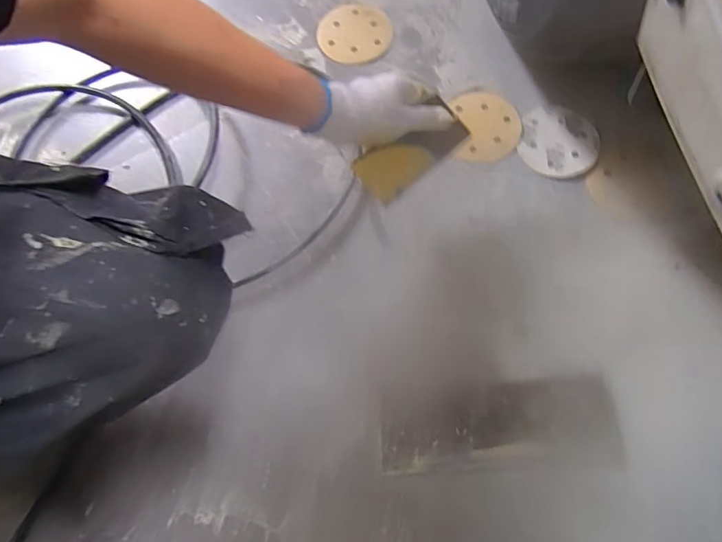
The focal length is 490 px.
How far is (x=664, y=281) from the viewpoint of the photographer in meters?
0.580

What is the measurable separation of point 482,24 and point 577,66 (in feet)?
0.770

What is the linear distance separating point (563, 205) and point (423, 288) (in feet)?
0.743

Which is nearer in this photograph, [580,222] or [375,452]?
[375,452]

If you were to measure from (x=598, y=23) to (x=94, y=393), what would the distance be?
0.585 metres

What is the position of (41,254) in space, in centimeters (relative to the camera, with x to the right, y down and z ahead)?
(-21.5, -1.3, 37.3)

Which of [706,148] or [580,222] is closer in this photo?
[706,148]

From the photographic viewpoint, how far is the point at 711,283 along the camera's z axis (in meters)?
0.566

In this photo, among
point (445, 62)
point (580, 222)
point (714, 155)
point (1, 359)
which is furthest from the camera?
point (445, 62)

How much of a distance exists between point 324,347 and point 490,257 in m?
0.240

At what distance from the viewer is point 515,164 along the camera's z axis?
0.655 m

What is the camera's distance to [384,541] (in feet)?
1.766

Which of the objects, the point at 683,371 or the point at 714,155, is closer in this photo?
the point at 714,155

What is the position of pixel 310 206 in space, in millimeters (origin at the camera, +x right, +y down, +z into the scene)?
(-65, -89, 676)

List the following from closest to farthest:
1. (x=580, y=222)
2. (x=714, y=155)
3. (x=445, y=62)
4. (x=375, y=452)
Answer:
(x=714, y=155), (x=375, y=452), (x=580, y=222), (x=445, y=62)

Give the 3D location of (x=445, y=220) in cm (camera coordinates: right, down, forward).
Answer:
(11.7, -6.8, 64.8)

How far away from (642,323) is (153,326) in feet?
1.736

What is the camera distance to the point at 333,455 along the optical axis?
572 mm

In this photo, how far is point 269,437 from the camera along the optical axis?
584mm

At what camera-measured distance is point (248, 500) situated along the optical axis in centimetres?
57.3

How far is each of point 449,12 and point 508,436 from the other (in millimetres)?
644

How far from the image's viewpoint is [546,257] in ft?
2.028

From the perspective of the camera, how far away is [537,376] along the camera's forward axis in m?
0.567
